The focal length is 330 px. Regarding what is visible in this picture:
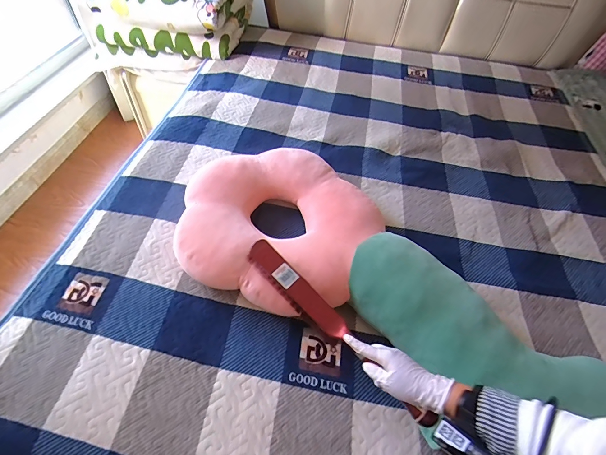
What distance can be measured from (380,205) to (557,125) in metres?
0.884

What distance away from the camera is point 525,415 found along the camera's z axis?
0.437 m

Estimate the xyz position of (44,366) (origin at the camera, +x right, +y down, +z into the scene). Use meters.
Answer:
(-0.533, 0.286, 0.679)

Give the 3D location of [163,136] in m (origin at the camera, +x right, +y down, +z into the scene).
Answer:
(-0.482, -0.316, 1.140)

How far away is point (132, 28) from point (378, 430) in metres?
1.721

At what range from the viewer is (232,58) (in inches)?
59.17

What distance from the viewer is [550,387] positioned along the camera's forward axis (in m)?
0.615

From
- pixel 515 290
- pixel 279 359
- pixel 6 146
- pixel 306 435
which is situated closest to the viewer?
pixel 306 435

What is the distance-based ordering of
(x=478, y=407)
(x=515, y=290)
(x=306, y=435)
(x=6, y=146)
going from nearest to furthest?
(x=478, y=407), (x=306, y=435), (x=515, y=290), (x=6, y=146)

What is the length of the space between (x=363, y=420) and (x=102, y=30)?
1.785m

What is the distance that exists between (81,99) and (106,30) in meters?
0.652

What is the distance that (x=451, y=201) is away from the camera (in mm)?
1069

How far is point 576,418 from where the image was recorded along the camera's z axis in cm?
40.2

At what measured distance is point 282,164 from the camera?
95.6 cm

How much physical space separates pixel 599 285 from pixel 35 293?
1454 millimetres

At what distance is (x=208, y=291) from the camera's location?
0.798m

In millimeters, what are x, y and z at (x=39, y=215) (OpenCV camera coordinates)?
(-1335, -63, 1664)

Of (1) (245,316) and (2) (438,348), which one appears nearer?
(2) (438,348)

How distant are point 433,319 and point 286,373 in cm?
33.3

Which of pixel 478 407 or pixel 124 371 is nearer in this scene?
pixel 478 407

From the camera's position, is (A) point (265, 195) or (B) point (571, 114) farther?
(B) point (571, 114)

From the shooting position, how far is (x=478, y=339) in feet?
2.205

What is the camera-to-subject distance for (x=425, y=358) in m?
0.682
